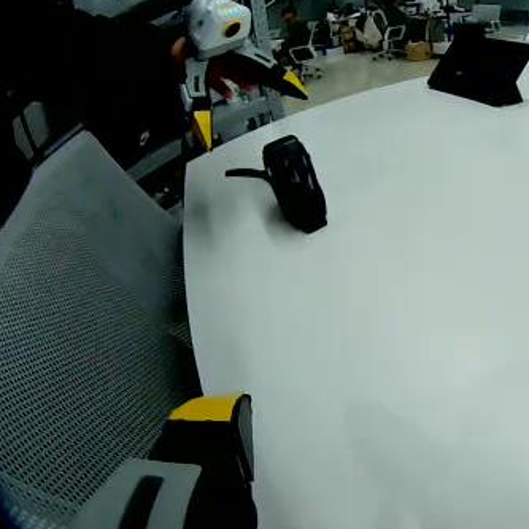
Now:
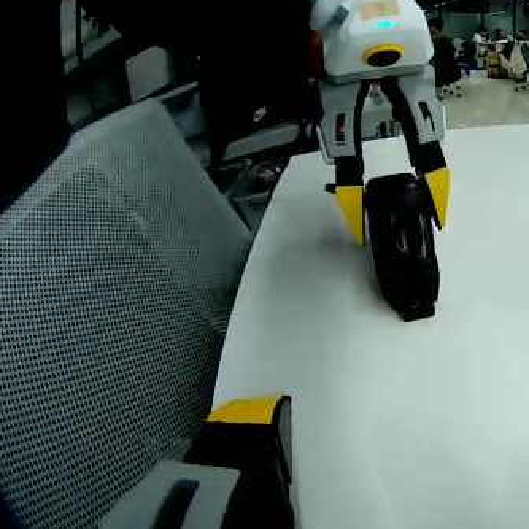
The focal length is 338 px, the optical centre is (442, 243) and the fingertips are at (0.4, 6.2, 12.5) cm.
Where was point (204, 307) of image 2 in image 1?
[158, 313]
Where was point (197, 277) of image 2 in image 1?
[149, 284]
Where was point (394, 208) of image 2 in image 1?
[286, 156]
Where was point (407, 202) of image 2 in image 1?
[293, 151]
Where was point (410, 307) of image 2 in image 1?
[307, 223]
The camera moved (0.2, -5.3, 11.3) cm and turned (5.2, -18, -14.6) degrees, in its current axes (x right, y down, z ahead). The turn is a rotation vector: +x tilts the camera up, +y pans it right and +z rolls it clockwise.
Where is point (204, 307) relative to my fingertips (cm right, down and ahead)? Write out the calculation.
Match in image 1: (158, 313)
Lens distortion: too large to triangulate
Estimated depth ≈ 24.1 cm
Right of the camera ≈ -21.1 cm
Down from the camera ≈ 5.7 cm
Offset = (right, down, depth) - fingertips = (-21.1, 5.7, 24.1) - (0.4, 6.2, 12.5) = (-21.5, -0.5, 11.6) cm
Between the fingers? no
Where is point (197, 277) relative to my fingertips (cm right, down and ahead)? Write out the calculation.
Match in image 1: (149, 284)
Lens distortion: too large to triangulate
Estimated depth ≈ 24.6 cm
Right of the camera ≈ -22.1 cm
Down from the camera ≈ 3.1 cm
Offset = (right, down, depth) - fingertips = (-22.1, 3.1, 24.6) - (0.4, 6.2, 12.5) = (-22.5, -3.1, 12.1) cm
Between the fingers? no
